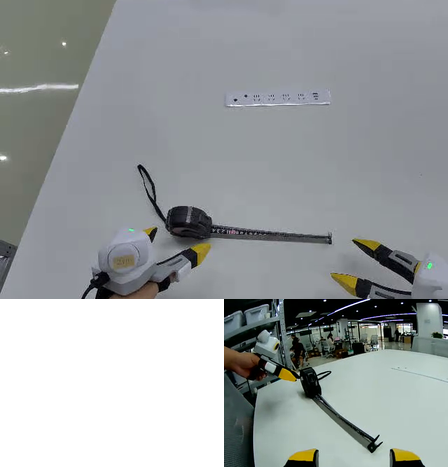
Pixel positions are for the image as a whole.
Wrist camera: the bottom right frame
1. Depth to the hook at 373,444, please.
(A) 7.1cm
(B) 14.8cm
B
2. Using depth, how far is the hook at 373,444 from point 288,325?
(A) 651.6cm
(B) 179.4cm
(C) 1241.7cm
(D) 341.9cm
A
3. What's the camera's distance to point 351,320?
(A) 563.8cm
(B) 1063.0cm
A
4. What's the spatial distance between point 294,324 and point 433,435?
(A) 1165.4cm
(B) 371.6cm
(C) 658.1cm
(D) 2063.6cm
C
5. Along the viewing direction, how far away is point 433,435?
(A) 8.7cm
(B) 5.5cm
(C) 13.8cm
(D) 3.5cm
C
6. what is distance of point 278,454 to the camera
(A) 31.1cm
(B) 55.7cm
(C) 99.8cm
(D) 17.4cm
D
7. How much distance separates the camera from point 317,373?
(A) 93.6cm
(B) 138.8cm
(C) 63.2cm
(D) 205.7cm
C
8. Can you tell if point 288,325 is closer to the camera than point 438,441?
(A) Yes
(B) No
B
